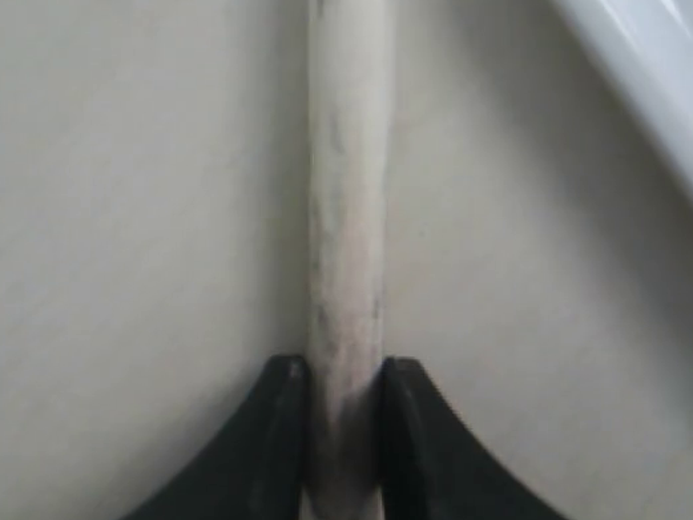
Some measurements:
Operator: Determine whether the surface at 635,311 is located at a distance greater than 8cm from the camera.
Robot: Yes.
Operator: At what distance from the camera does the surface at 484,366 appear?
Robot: Approximately 12.5cm.
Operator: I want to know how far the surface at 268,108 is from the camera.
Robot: It's roughly 11.3cm from the lens.
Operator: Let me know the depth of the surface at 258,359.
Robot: Its depth is about 12.2cm.
